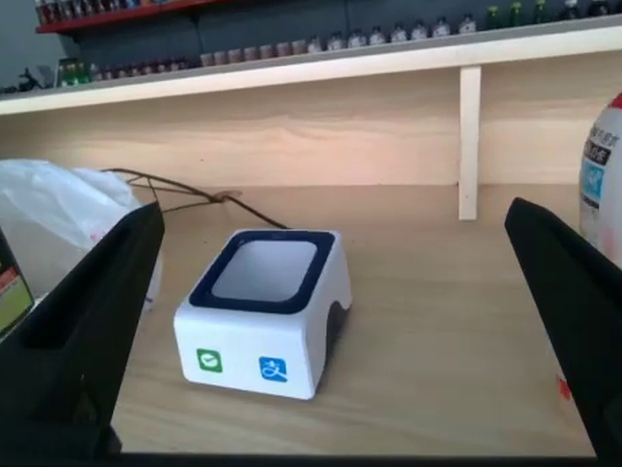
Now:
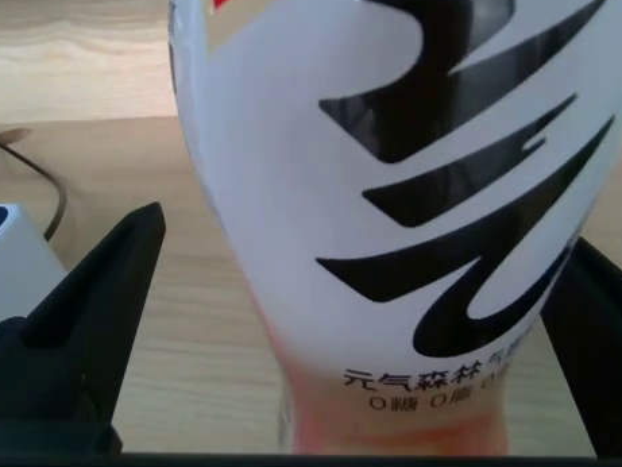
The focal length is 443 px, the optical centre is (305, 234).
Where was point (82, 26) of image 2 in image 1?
[297, 119]
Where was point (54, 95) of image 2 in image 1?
[262, 167]
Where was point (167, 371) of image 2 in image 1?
[432, 348]
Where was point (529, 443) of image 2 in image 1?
out of view
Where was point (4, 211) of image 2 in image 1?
[331, 234]
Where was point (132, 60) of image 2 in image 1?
[330, 143]
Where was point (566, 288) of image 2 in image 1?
out of view
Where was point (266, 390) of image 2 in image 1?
[509, 362]
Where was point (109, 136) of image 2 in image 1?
[309, 198]
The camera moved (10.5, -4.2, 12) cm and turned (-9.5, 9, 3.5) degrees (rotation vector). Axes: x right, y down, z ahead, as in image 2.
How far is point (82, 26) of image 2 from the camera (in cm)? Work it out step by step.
Same point in image 1: (297, 119)
Lens distortion: small
With the camera's turn undone = (297, 119) rotated by (9.5, -9, -3.5) degrees = (214, 36)
Parallax in x = 214 − 82 = 132 px
Pixels from centre = 214 − 305 = -91 px
Depth = (focal length × move right − pixels from centre × move ahead) ÷ parallax = (443 × 10.5 − (-91) × 12) ÷ 132 = (4651.5 − (-1092)) ÷ 132 = 5743.5 ÷ 132 = 43.5 cm
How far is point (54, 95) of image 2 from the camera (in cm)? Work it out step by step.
Same point in image 1: (262, 167)
Lens distortion: small
With the camera's turn undone = (262, 167) rotated by (9.5, -9, -3.5) degrees = (180, 91)
Parallax in x = 180 − 54 = 126 px
Pixels from centre = 180 − 305 = -125 px
Depth = (focal length × move right − pixels from centre × move ahead) ÷ parallax = (443 × 10.5 − (-125) × 12) ÷ 126 = (4651.5 − (-1500)) ÷ 126 = 6151.5 ÷ 126 = 48.8 cm
